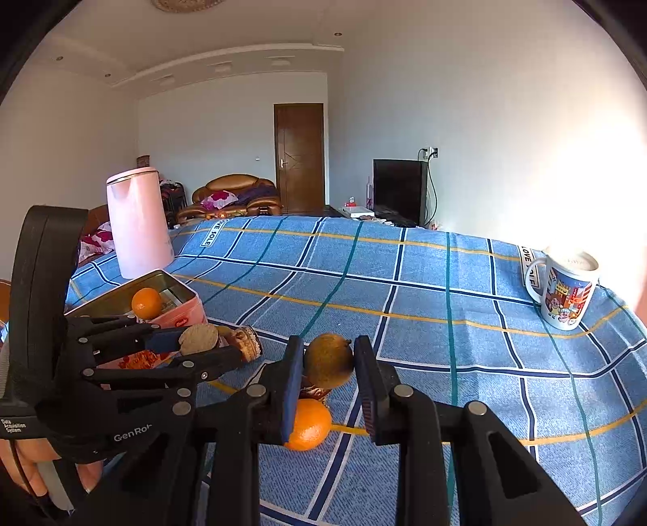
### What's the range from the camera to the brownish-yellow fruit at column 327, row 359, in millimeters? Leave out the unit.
113

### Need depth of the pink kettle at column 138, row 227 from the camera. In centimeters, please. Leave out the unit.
37.4

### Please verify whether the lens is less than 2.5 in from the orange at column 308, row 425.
No.

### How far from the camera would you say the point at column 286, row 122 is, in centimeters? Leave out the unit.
369.8

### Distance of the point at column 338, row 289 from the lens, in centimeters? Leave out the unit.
34.2

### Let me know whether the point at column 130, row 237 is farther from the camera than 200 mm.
Yes.

